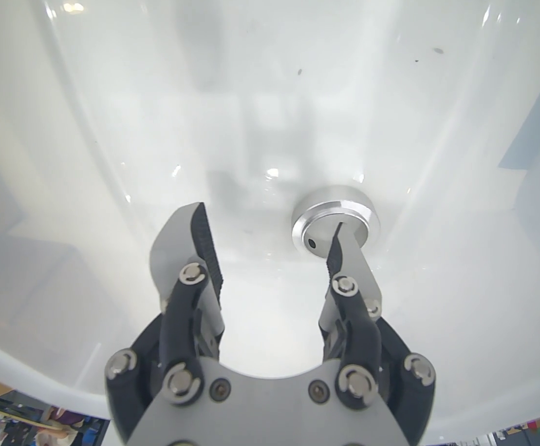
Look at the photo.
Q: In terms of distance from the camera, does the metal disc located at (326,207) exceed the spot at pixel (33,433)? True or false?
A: false
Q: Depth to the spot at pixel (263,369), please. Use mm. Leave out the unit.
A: 326
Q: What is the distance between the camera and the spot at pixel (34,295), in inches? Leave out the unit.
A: 5.8
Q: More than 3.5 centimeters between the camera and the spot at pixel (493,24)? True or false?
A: true
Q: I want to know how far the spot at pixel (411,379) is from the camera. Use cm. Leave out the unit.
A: 6.5
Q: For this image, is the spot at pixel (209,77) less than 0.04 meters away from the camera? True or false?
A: false
